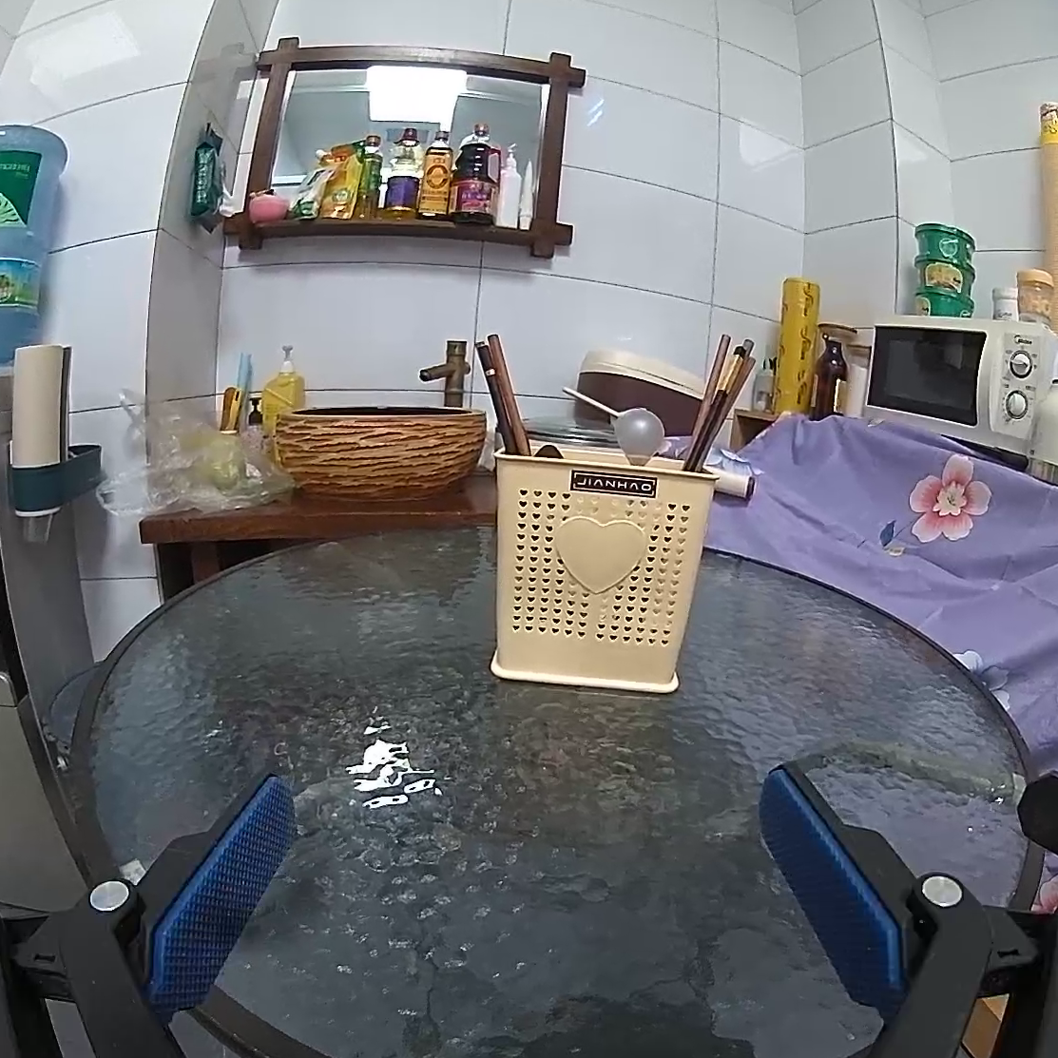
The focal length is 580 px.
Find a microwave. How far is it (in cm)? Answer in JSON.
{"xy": [965, 378], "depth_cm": 80.2}
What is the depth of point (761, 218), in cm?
124.2
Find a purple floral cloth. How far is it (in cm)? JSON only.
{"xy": [891, 542], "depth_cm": 85.5}
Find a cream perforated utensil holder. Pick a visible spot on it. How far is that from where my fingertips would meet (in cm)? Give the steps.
Where the fingertips would meet: at (527, 756), depth: about 13.1 cm
Cream perforated utensil holder: at (601, 542), depth: about 36.8 cm
Ahead = object depth - fingertip depth = 36.8 - 13.1 = 23.7 cm
Right of the fingertips: about 4.6 cm
Down from the fingertips: about -7.4 cm
Distance = sqrt(ahead^2 + right^2 + down^2) = sqrt(23.7^2 + 4.6^2 + (-7.4)^2) = 25.3 cm
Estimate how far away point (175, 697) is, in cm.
34.7
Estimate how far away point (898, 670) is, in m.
0.460
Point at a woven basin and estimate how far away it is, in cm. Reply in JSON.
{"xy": [336, 452], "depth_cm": 86.1}
